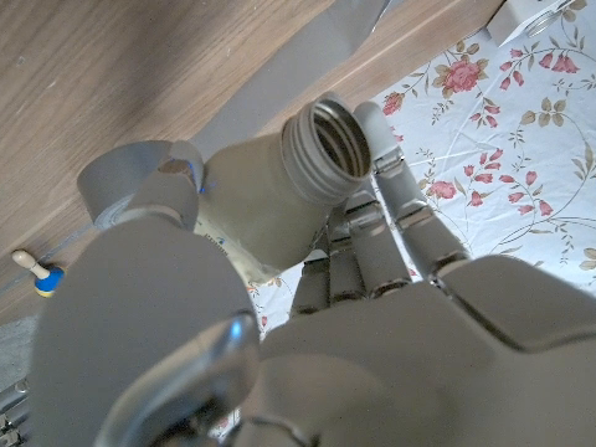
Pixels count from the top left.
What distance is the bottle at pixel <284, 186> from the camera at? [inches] Approx. 4.1 inches.
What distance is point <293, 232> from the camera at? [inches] Approx. 4.5 inches.
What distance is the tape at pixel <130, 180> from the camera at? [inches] Approx. 11.2 inches.
